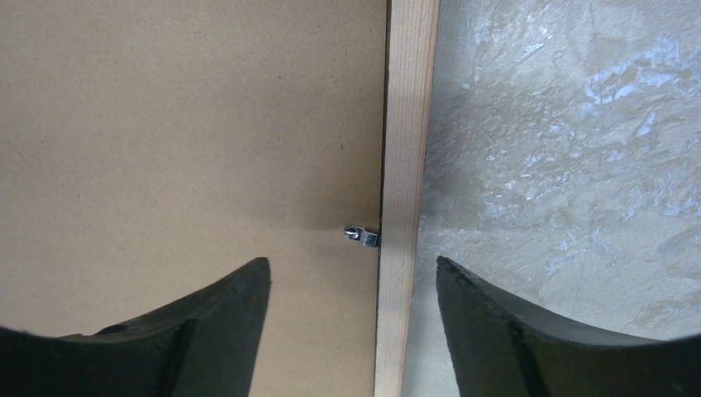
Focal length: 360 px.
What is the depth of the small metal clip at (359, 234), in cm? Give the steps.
Physical size ≈ 1.8 cm
Endpoints: (344, 229), (380, 242)
Size in the image = sqrt((380 - 344)^2 + (242 - 229)^2) = 38 px
Depth = focal length * physical size / size in the image = 360 * 1.8 / 38 = 17.1 cm
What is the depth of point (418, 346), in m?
0.204
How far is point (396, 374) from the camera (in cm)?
20.3
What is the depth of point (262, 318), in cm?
13.7
